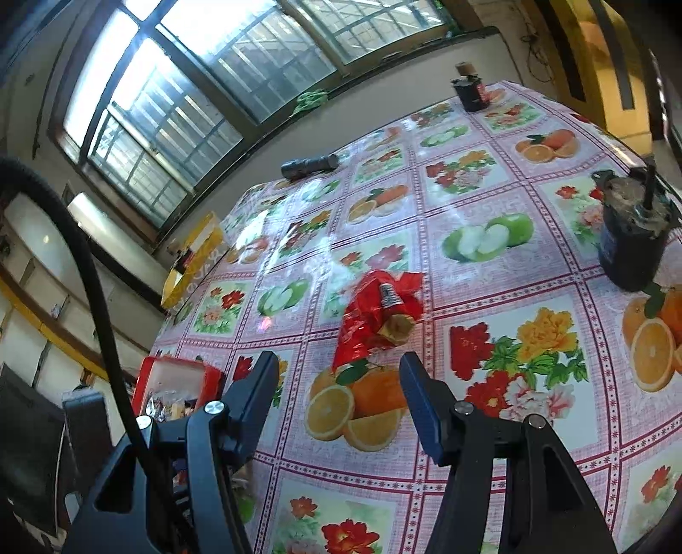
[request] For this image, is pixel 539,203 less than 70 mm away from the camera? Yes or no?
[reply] no
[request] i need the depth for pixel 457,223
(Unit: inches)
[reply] About 8.9 in from the camera.
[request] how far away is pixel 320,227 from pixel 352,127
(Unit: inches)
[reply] Best guess: 36.4 in.
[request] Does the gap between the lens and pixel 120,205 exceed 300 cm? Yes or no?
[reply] no
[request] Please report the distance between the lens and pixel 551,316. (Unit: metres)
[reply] That's 0.128 m.
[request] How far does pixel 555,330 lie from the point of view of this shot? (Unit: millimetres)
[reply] 122 mm from the camera.
